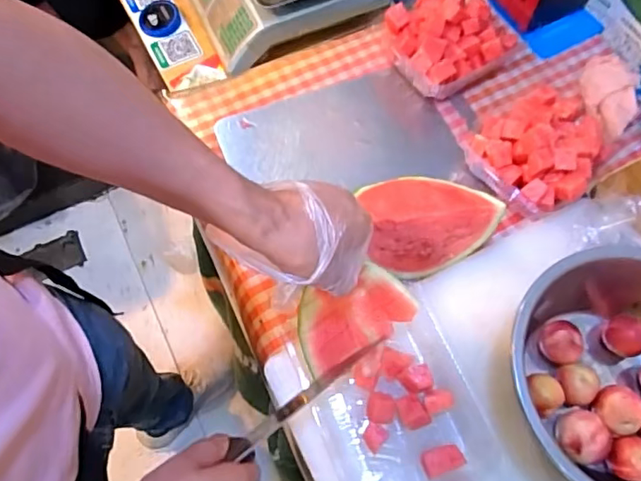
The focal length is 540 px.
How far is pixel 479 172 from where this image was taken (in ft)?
2.283

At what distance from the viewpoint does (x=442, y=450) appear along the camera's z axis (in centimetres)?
52.4

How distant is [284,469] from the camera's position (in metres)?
1.250

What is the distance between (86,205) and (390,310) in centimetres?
133.6

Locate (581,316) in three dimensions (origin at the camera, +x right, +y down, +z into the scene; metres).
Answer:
(0.284, 0.083, 0.602)

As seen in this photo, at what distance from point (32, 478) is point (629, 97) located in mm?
767

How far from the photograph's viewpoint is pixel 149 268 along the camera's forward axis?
5.071 feet

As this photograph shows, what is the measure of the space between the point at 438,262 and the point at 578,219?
0.556 ft

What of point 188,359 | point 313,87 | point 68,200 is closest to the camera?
point 313,87

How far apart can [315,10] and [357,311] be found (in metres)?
0.604

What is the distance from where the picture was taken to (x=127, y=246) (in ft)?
5.225

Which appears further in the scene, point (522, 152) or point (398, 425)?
point (522, 152)

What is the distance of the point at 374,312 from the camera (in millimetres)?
538

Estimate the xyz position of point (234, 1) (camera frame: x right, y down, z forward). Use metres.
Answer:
(-0.155, -0.429, 0.949)

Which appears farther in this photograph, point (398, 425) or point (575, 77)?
point (575, 77)

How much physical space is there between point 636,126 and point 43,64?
2.360 feet

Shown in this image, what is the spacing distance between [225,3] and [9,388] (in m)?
0.818

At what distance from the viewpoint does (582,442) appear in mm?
520

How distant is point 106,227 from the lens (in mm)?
1607

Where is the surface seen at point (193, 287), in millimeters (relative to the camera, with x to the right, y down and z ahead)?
(-351, 130, 1496)

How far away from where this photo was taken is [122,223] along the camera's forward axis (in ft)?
5.275

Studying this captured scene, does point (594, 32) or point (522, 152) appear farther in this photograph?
point (594, 32)

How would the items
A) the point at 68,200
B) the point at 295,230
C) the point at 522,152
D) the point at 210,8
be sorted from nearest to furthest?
the point at 295,230, the point at 522,152, the point at 210,8, the point at 68,200
